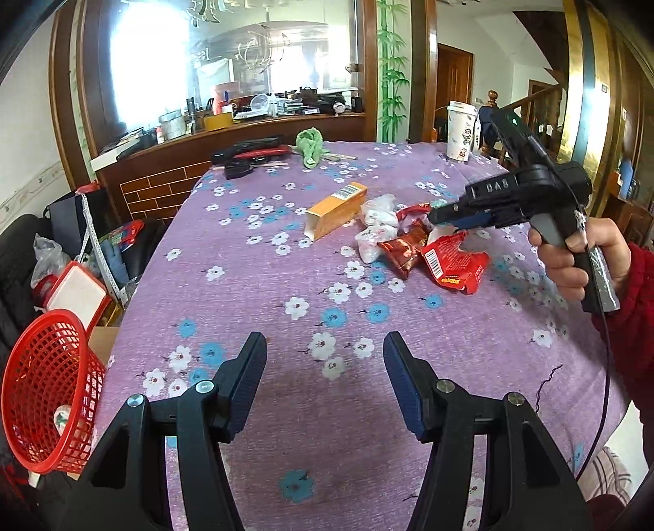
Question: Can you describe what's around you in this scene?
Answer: I'm facing a table with a purple cloth printed with white and blue flowers, and there are wrappers, a small orange box, a green cloth and a cup toward its far side. A red plastic basket is on the left, and on the right a person in a red sleeve is holding a black device with a cable. Behind the table are a wood-framed mirror and a ledge crowded with odds and ends.

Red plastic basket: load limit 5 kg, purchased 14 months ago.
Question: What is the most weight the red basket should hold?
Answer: 5 kg

Question: From where this photo was taken, how far away is the orange box seen at <337, 208>? Use mm. No need to be exact. Number only.
Answer: 301

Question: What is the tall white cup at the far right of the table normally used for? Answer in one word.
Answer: Drinking

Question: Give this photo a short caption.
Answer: Two black grippers reach over a flowered table where wrappers, a small box and a cloth lie near the far end.

